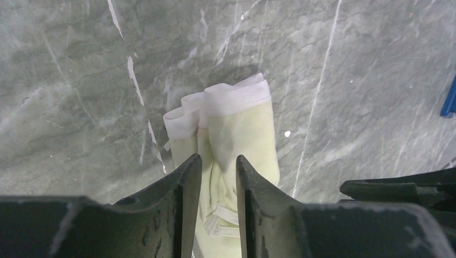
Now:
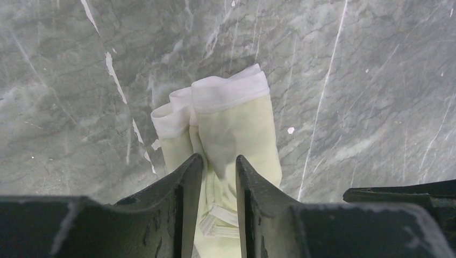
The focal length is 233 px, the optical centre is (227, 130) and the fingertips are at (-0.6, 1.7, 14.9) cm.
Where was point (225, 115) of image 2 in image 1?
[232, 119]
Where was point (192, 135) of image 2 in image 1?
[199, 137]
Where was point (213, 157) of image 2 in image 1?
[221, 158]
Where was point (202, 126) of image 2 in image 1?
[212, 129]
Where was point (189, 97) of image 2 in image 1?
[199, 101]
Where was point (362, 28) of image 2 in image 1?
[347, 43]
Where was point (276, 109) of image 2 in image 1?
[275, 114]
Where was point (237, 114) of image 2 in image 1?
[243, 118]
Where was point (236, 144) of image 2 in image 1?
[241, 146]
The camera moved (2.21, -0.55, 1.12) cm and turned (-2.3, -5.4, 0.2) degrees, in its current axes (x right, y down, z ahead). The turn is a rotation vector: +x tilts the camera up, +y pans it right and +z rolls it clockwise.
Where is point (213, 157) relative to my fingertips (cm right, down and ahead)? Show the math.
Same point in image 1: (221, 158)
Lens distortion: small
Without the rotation = (221, 158) rotated by (2.3, 5.4, -0.2) degrees = (243, 149)
Shift in x = 243 - 213 = 30 px
Pixels from centre = 243 - 227 = 16 px
Depth = (focal length * move right - pixels from centre * move ahead) / shift = (233 * 2.21 - 16 * 1.12) / 30 = (514.93 - 17.92) / 30 = 497.01 / 30 = 16.6 cm
Right of the camera = (x - centre x) * depth / focal length = (213 - 227) * 16.6 / 233 = -1.0 cm
Down from the camera = (y - centre y) * depth / focal length = (157 - 130) * 16.6 / 233 = 1.9 cm
From the fingertips = (right, down, depth) - fingertips = (-1.0, 1.9, 16.6) - (-0.6, 1.7, 14.9) = (-0.4, 0.2, 1.7) cm
Between the fingers? maybe
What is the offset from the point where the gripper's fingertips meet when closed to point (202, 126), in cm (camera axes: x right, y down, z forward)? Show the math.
Same point in image 1: (212, 129)
Lens distortion: small
Without the rotation = (212, 129) rotated by (2.3, 5.4, -0.2) degrees = (234, 120)
Shift in x = 234 - 202 = 32 px
Pixels from centre = 234 - 227 = 7 px
Depth = (focal length * move right - pixels from centre * move ahead) / shift = (233 * 2.21 - 7 * 1.12) / 32 = (514.93 - 7.84) / 32 = 507.09 / 32 = 15.8 cm
Right of the camera = (x - centre x) * depth / focal length = (202 - 227) * 15.8 / 233 = -1.7 cm
Down from the camera = (y - centre y) * depth / focal length = (126 - 130) * 15.8 / 233 = -0.3 cm
From the fingertips = (right, down, depth) - fingertips = (-1.7, -0.3, 15.8) - (-0.6, 1.7, 14.9) = (-1.1, -2.0, 0.9) cm
Between the fingers? no
